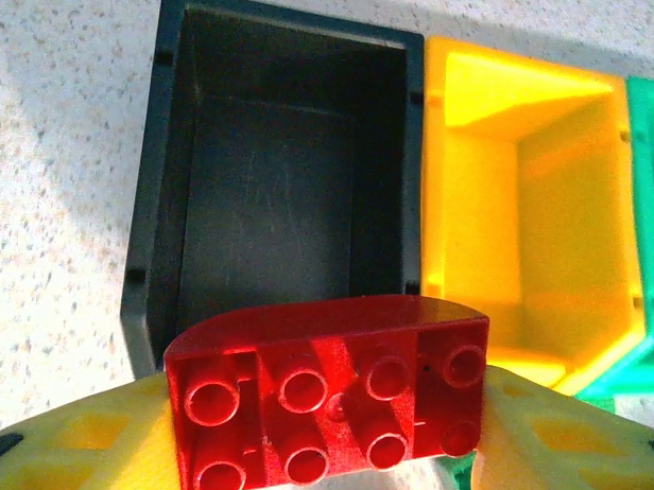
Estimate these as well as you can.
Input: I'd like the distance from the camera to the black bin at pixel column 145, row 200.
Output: The depth of the black bin at pixel column 145, row 200 is 15.9 cm.
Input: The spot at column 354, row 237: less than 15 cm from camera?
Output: No.
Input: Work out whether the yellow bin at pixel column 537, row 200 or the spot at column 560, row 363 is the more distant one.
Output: Out of the yellow bin at pixel column 537, row 200 and the spot at column 560, row 363, the one further from the camera is the yellow bin at pixel column 537, row 200.
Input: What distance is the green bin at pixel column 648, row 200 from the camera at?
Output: The green bin at pixel column 648, row 200 lies at roughly 21.5 cm from the camera.
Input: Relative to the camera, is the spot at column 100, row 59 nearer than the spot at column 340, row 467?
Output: No.
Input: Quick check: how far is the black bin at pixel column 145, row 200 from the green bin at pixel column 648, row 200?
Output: The direct distance between the black bin at pixel column 145, row 200 and the green bin at pixel column 648, row 200 works out to 24.5 cm.
